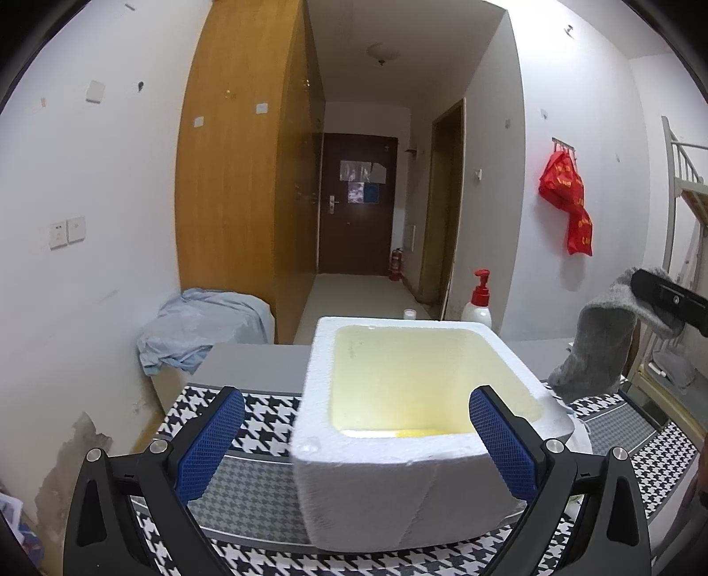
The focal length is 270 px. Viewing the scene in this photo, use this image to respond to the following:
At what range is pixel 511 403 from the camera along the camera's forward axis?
0.591 ft

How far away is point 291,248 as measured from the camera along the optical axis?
1.779 m

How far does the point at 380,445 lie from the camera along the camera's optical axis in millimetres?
124

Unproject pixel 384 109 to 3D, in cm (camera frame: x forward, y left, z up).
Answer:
(307.2, -40.5, 278.6)

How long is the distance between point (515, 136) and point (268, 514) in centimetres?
175.2

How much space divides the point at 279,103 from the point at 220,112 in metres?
0.319

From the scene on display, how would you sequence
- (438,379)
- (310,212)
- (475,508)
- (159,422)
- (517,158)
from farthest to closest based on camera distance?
1. (310,212)
2. (517,158)
3. (159,422)
4. (438,379)
5. (475,508)

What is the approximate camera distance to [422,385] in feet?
0.942

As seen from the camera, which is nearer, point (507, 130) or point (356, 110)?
point (507, 130)

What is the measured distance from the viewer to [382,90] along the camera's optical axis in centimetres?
255.4

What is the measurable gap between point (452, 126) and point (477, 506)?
2783mm

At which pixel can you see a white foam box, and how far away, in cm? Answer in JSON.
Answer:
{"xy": [376, 496], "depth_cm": 12.6}

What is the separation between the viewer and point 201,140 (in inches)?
40.87

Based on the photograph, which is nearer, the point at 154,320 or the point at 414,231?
the point at 154,320

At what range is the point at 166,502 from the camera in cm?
4.1

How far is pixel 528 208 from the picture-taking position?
3.788 feet

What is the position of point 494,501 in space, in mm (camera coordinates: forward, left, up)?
(149, -106, -148)

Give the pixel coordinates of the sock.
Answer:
[598, 346]

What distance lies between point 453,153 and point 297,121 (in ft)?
5.262
